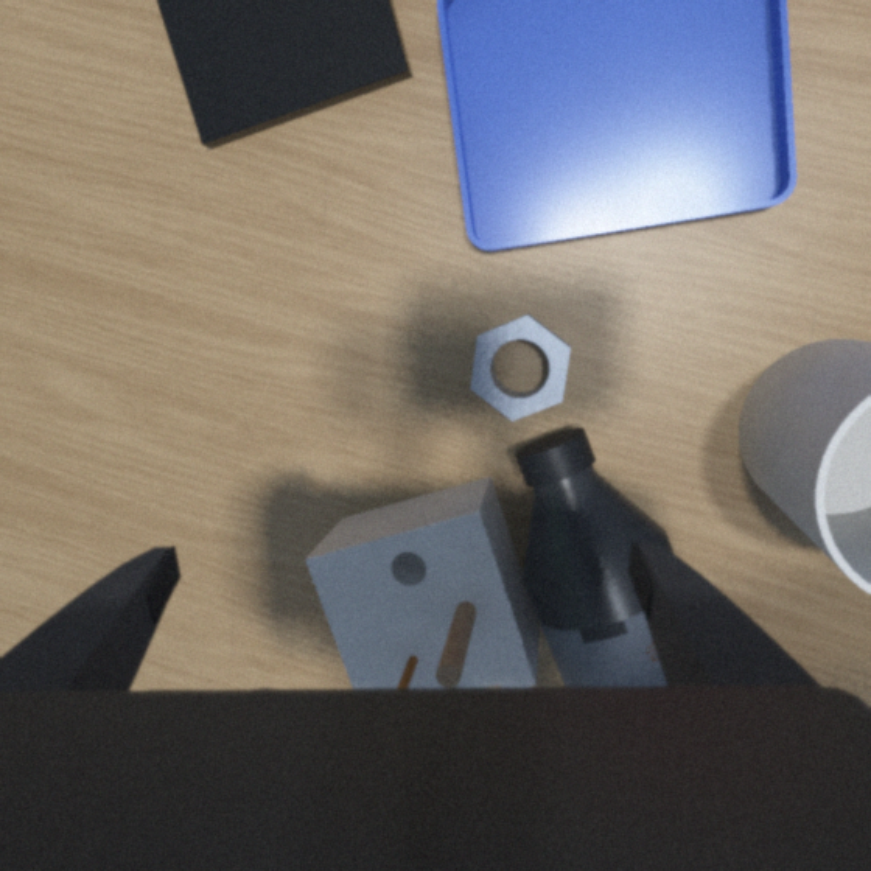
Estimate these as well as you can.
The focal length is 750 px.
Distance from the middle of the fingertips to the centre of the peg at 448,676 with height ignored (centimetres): 6.3 cm
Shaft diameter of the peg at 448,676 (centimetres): 0.8 cm
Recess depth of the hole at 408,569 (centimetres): 1.3 cm
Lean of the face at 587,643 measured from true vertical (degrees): 67°
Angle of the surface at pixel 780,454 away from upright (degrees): 0°
